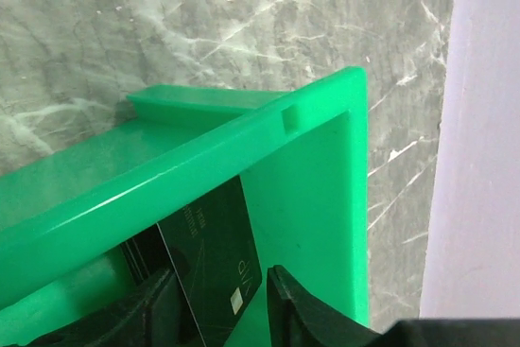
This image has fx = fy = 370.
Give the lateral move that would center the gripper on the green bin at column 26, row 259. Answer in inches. 1.2 inches to the left.
